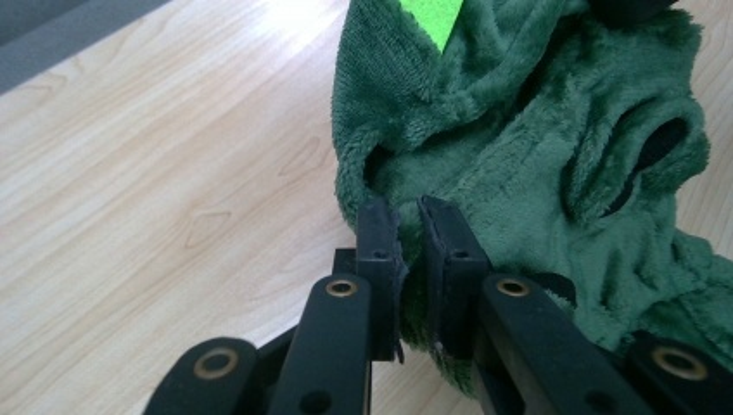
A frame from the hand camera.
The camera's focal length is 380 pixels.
The estimated depth of the spot at <70, 90> from the camera is 26.8cm.
Between the spot at <611, 51> and the spot at <80, 291>, the distance is 27.6cm.
The camera is separated from the spot at <80, 291> by 20.6cm.
Straight-line distance, the spot at <125, 146> to the spot at <161, 324>: 12.5cm.
Comparing the spot at <611, 51> and the spot at <125, 146>, the smaller distance from the camera belongs to the spot at <611, 51>.
